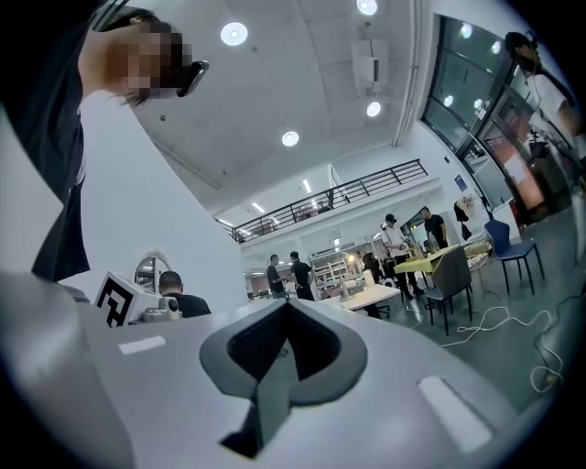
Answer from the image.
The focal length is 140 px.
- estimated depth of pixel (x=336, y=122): 165 inches.
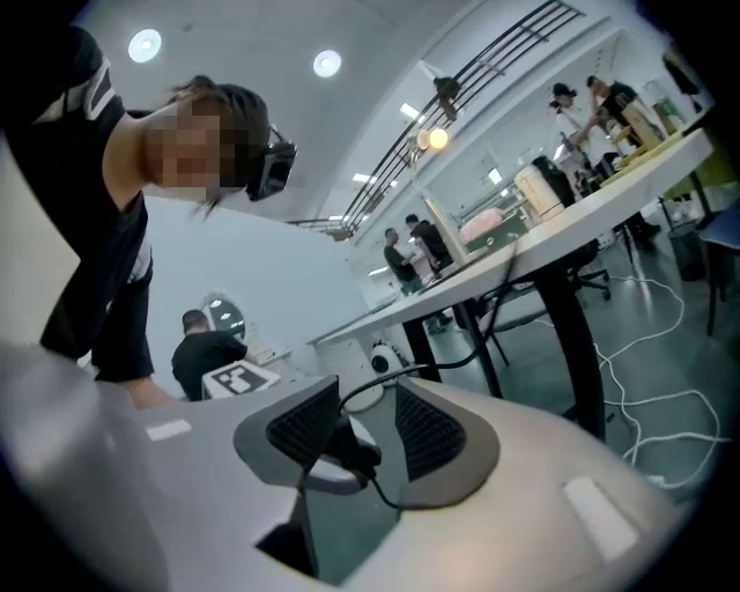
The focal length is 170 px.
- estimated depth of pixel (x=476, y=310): 79 inches.
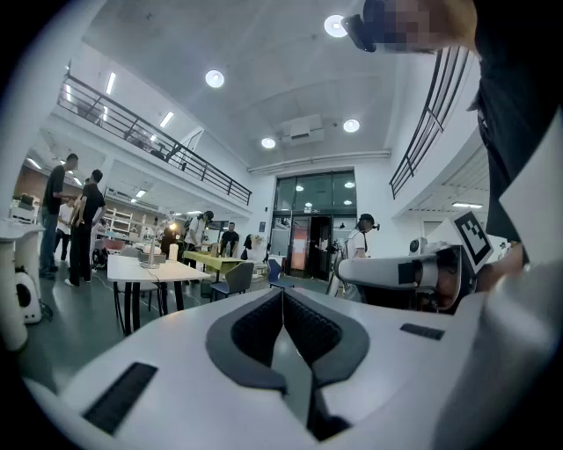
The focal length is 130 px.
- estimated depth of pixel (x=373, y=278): 4 inches.
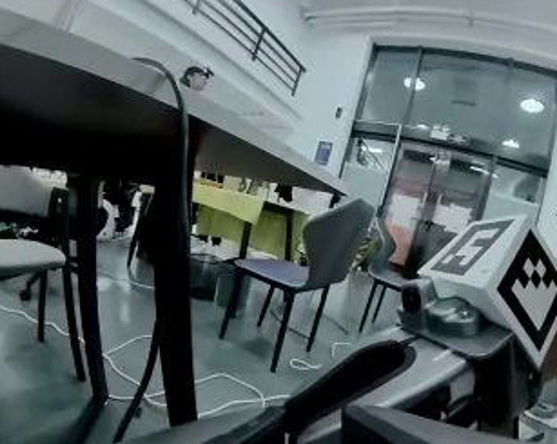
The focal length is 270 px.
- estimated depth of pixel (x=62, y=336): 38 inches.
